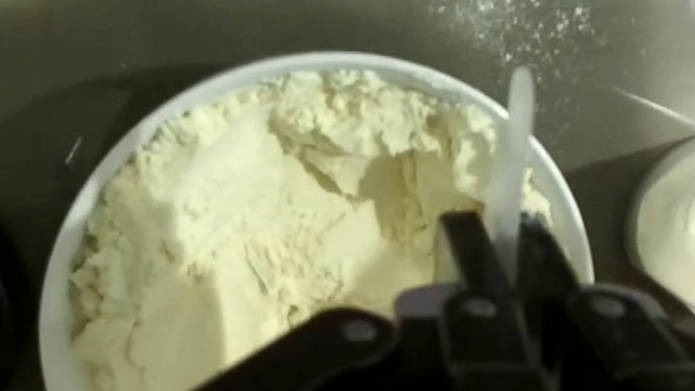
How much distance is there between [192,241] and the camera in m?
0.257

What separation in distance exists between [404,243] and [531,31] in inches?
3.57

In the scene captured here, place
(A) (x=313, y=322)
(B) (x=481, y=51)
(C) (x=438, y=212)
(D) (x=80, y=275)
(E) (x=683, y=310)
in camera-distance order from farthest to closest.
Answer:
(E) (x=683, y=310), (B) (x=481, y=51), (C) (x=438, y=212), (D) (x=80, y=275), (A) (x=313, y=322)

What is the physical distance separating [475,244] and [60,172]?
0.619 ft

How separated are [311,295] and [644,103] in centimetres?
14.6

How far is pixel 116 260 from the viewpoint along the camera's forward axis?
0.245 metres

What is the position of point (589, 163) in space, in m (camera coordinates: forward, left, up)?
(0.333, -0.092, 0.012)

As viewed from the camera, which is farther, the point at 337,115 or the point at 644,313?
the point at 337,115

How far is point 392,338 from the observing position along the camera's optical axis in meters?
0.123

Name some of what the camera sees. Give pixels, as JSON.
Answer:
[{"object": "scoop", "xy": [509, 172]}]

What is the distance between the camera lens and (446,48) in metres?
0.311

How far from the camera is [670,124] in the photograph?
1.099ft

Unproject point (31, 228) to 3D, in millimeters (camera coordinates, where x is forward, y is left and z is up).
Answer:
(300, 109, -11)

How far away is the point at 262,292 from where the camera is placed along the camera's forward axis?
29.3 centimetres

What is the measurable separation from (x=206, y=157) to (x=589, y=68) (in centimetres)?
15.5

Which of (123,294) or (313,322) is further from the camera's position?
(123,294)

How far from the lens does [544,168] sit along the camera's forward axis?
0.256 meters

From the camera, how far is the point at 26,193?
0.296 meters
